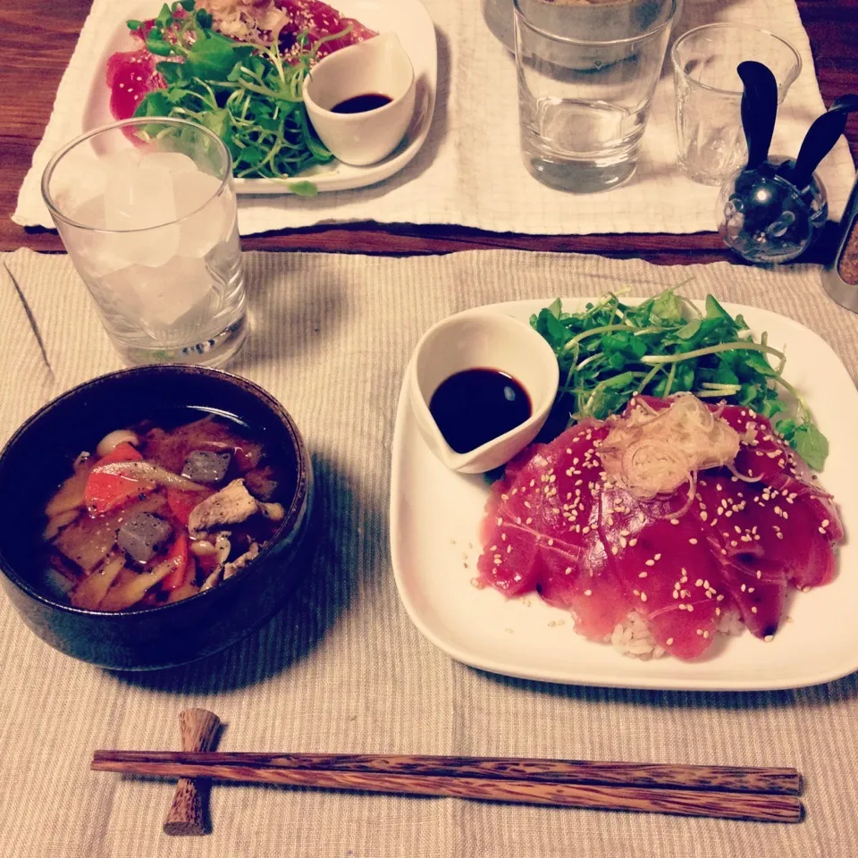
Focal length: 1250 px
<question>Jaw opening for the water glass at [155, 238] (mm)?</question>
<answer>It's about 65 millimeters across.</answer>
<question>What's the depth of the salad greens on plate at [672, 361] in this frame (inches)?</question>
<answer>The salad greens on plate at [672, 361] sits about 18.4 inches away.</answer>
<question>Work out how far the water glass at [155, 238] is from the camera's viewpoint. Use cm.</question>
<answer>Looks like 45.4 centimeters.</answer>
